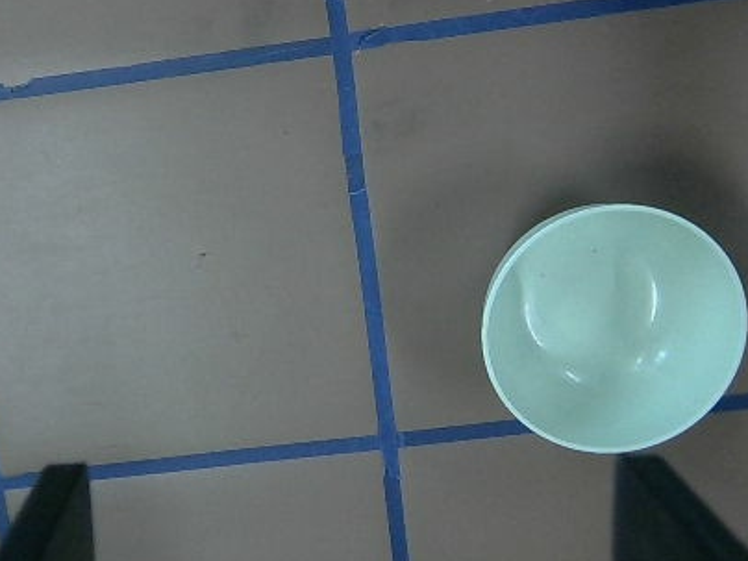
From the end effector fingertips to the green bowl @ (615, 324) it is 37.7 cm.
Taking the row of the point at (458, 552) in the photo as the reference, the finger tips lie above it.
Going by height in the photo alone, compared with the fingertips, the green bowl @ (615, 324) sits higher.
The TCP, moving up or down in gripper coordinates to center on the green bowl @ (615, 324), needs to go 6.8 cm down.
